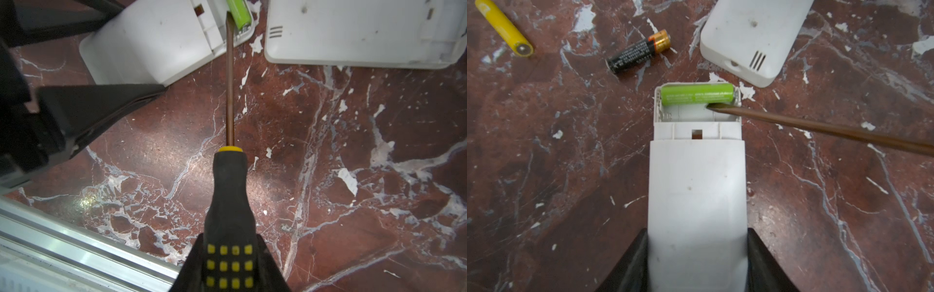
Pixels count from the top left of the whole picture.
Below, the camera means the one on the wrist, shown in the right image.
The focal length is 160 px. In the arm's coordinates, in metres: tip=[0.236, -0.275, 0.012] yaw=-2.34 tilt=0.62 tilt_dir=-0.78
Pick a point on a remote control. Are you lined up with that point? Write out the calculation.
Remote control: at (697, 189)
Where the gripper would land if it went straight down: (698, 240)
Error right in the picture ≈ 0.000 m
Error up in the picture ≈ 0.028 m
Picture right, in the arm's axes = (cos(yaw), sin(yaw)) = (cos(-2.34), sin(-2.34)) = (-0.696, -0.718)
Picture up, in the arm's axes = (-sin(yaw), cos(yaw)) = (0.718, -0.696)
Move = error right × picture right + error up × picture up = 0.000 × (-0.696, -0.718) + 0.028 × (0.718, -0.696) = (0.020, -0.019) m
Goal = tip + move = (0.236, -0.275) + (0.020, -0.019) = (0.256, -0.294) m
Length of the move = √(0.020² + (-0.019)²) = 0.028 m
Lined up (within 0.02 m)? 0.028 ≥ 0.02, so no
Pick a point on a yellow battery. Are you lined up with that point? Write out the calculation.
Yellow battery: at (505, 29)
Where the gripper would land if it went straight down: (698, 240)
Error right in the picture ≈ -0.125 m
Error up in the picture ≈ 0.122 m
Picture right, in the arm's axes = (cos(yaw), sin(yaw)) = (cos(-2.34), sin(-2.34)) = (-0.696, -0.718)
Picture up, in the arm's axes = (-sin(yaw), cos(yaw)) = (0.718, -0.696)
Move = error right × picture right + error up × picture up = -0.125 × (-0.696, -0.718) + 0.122 × (0.718, -0.696) = (0.175, 0.005) m
Goal = tip + move = (0.236, -0.275) + (0.175, 0.005) = (0.411, -0.270) m
Length of the move = √(0.175² + 0.005²) = 0.175 m
Lined up (within 0.02 m)? 0.175 ≥ 0.02, so no
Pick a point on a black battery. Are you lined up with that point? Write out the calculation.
Black battery: at (638, 51)
Where the gripper would land if it went straight down: (698, 240)
Error right in the picture ≈ -0.037 m
Error up in the picture ≈ 0.106 m
Picture right, in the arm's axes = (cos(yaw), sin(yaw)) = (cos(-2.34), sin(-2.34)) = (-0.696, -0.718)
Picture up, in the arm's axes = (-sin(yaw), cos(yaw)) = (0.718, -0.696)
Move = error right × picture right + error up × picture up = -0.037 × (-0.696, -0.718) + 0.106 × (0.718, -0.696) = (0.102, -0.047) m
Goal = tip + move = (0.236, -0.275) + (0.102, -0.047) = (0.338, -0.322) m
Length of the move = √(0.102² + (-0.047)²) = 0.112 m
Lined up (within 0.02 m)? 0.112 ≥ 0.02, so no
